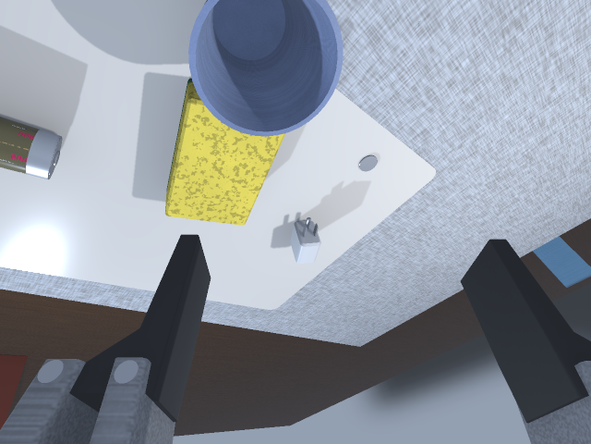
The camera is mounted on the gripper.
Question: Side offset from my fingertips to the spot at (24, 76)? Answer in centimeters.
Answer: 18.9cm left.

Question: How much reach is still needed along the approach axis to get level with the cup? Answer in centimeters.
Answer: 16.7cm.

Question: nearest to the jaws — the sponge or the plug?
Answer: The sponge.

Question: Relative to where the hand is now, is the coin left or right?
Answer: Right.

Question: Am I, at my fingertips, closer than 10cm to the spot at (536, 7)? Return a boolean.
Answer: False

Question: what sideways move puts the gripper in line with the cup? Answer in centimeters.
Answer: 3.5cm left.

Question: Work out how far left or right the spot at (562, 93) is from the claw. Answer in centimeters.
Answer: 25.5cm right.

